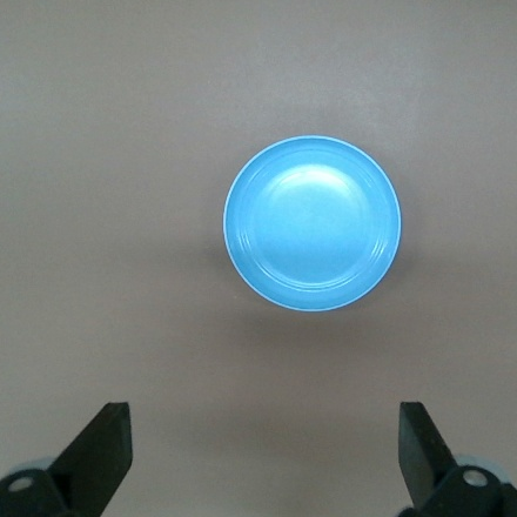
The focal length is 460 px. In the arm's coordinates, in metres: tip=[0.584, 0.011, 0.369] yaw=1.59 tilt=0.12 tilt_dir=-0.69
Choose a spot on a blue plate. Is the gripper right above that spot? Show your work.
Blue plate: at (310, 214)
Where the gripper would land: (311, 235)
Error right in the image ≈ -0.002 m
Error up in the image ≈ 0.024 m
Image right, in the arm's axes = (cos(yaw), sin(yaw)) = (cos(1.59), sin(1.59)) = (-0.019, 1.000)
Image up, in the arm's axes = (-sin(yaw), cos(yaw)) = (-1.000, -0.019)
Move = error right × image right + error up × image up = -0.002 × (-0.019, 1.000) + 0.024 × (-1.000, -0.019) = (-0.024, -0.002) m
Goal = tip + move = (0.584, 0.011) + (-0.024, -0.002) = (0.560, 0.009) m
Length of the move = √((-0.024)² + (-0.002)²) = 0.024 m
Lined up (within 0.02 m)? 0.024 ≥ 0.02, so no
